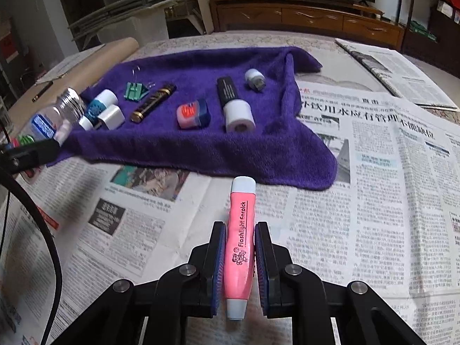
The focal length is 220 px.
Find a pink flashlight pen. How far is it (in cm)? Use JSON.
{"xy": [238, 258], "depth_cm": 10.9}
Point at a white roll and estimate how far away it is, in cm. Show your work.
Position in the image: (238, 115)
Endpoints: (225, 117), (252, 114)
Apparent size = √((252 - 225)² + (117 - 114)²) = 27 px
Real size ≈ 2.5 cm
Depth = focal length × real size / apparent size = 220 × 2.5 / 27 = 20.4 cm
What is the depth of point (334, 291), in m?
0.069
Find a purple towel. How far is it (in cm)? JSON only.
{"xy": [283, 152], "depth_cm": 17.0}
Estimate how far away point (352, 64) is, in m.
0.329
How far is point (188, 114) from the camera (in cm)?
22.3
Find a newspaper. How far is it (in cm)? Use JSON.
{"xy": [398, 74], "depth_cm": 30.4}
